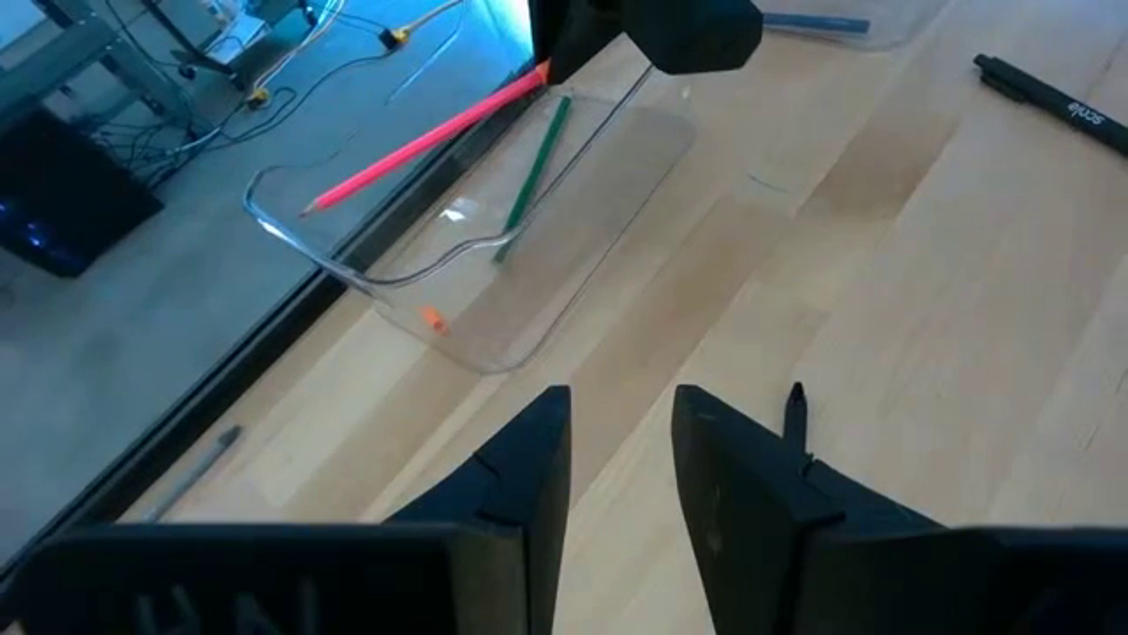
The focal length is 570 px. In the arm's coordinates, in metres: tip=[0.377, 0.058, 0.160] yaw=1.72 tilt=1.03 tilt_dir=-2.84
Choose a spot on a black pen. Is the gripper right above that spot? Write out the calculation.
Black pen: at (1005, 78)
Where the gripper would land: (693, 606)
Gap right in the image: about 0.217 m
Gap up in the image: about 0.264 m
Image right, in the arm's axes = (cos(yaw), sin(yaw)) = (cos(1.72), sin(1.72)) = (-0.149, 0.989)
Image up, in the arm's axes = (-sin(yaw), cos(yaw)) = (-0.989, -0.149)
Move = gap right * image right + gap up * image up = 0.217 * (-0.149, 0.989) + 0.264 * (-0.989, -0.149) = (-0.293, 0.175) m
Goal = tip + move = (0.377, 0.058) + (-0.293, 0.175) = (0.084, 0.233) m
Distance to move = sqrt((-0.293)^2 + 0.175^2) = 0.341 m
Lined up (within 0.02 m)? 0.341 >= 0.02, so no
